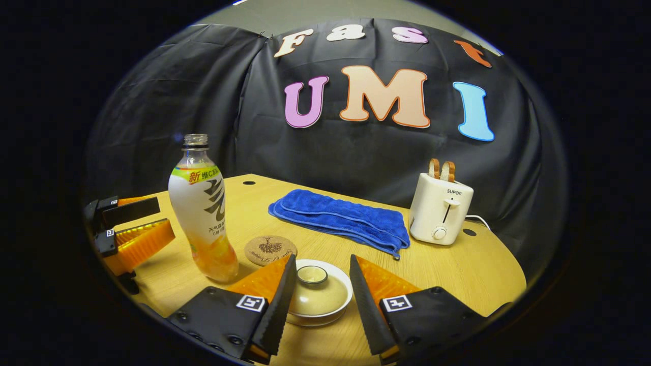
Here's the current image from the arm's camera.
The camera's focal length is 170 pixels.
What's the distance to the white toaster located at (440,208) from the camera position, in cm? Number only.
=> 30
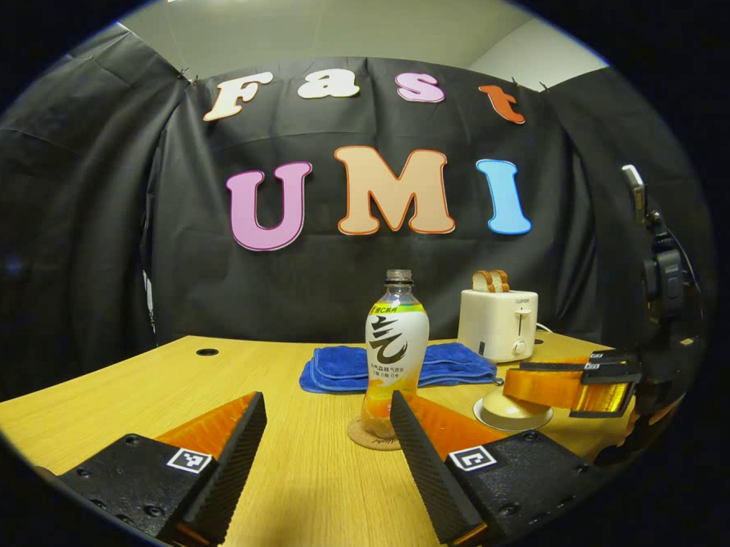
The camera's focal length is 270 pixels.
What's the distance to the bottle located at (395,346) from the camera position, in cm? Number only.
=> 22
